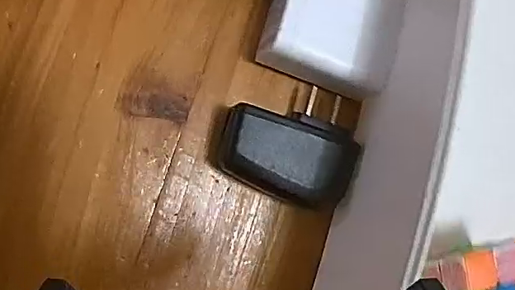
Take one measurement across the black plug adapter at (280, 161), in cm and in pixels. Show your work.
Physical size ≈ 3.7 cm
Endpoints: (269, 196), (296, 114)
Size in pixels = √((296 − 269)² + (196 − 114)²) = 86 px
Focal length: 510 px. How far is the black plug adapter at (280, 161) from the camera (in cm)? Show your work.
Distance = focal length × physical size / size in pixels = 510 × 3.7 / 86 = 21.9 cm
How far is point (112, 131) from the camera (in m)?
0.219
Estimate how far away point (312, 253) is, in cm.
24.0
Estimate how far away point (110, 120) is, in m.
0.220
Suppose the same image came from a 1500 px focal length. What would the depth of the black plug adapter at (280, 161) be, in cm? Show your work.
Distance = focal length × physical size / size in pixels = 1500 × 3.7 / 86 = 64.5 cm
